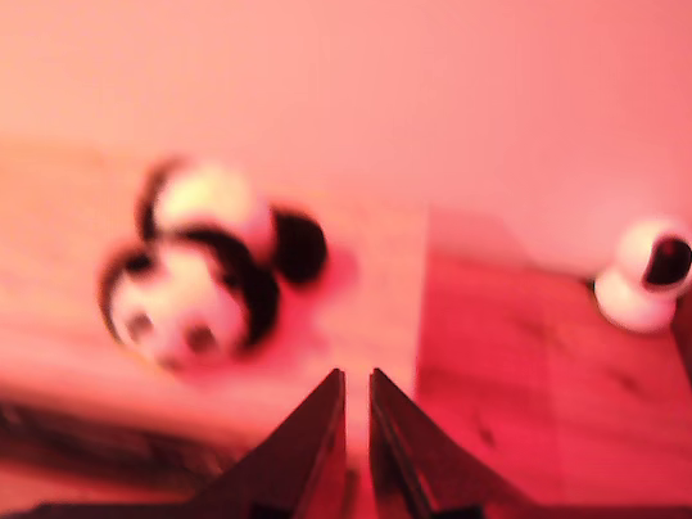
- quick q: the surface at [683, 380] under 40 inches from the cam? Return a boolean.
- True
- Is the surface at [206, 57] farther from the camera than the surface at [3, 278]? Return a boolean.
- True
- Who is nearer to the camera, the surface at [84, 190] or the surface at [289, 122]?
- The surface at [84, 190].
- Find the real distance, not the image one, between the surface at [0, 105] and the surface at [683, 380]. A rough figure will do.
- About 33 inches.
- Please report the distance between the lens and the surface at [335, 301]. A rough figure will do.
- About 17 inches.
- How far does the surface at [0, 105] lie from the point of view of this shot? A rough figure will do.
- About 28 inches.
